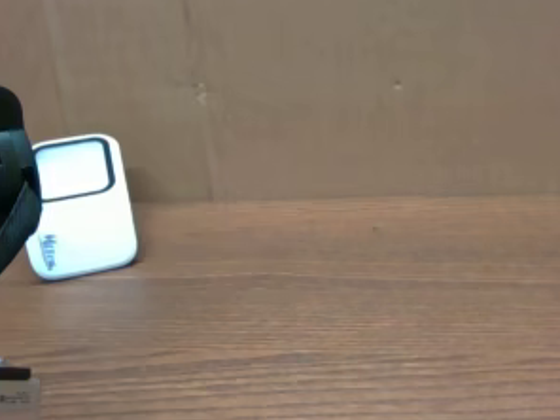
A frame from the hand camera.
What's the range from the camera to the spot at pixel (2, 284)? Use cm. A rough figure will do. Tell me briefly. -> Along the camera's viewing axis, the spot at pixel (2, 284) is 53 cm out.
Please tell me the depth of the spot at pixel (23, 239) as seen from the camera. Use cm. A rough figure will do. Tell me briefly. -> The depth of the spot at pixel (23, 239) is 24 cm.
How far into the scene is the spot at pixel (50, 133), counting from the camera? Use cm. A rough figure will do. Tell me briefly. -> The estimated depth of the spot at pixel (50, 133) from the camera is 66 cm.
